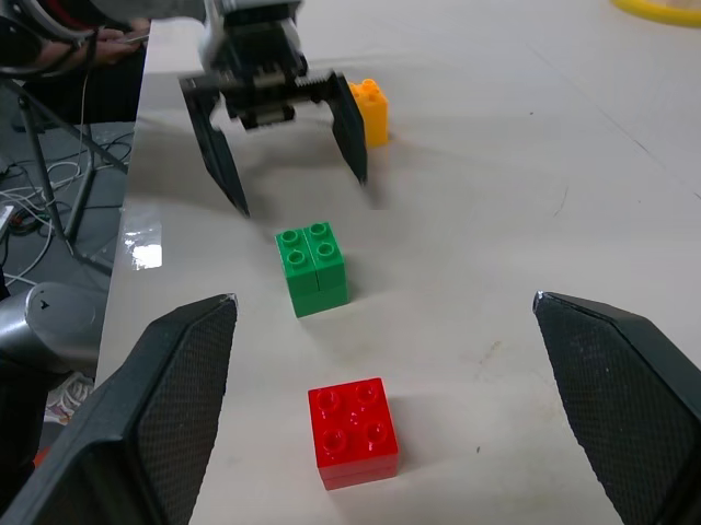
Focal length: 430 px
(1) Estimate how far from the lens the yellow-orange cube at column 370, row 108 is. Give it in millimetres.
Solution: The yellow-orange cube at column 370, row 108 sits about 305 millimetres away.
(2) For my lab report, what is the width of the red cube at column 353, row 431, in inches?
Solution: About 1.2 inches.
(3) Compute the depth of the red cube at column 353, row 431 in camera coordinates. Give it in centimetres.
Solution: Depth: 16.0 centimetres.
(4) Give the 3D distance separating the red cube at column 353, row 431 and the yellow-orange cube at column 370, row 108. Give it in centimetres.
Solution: Estimated: 22.5 centimetres.
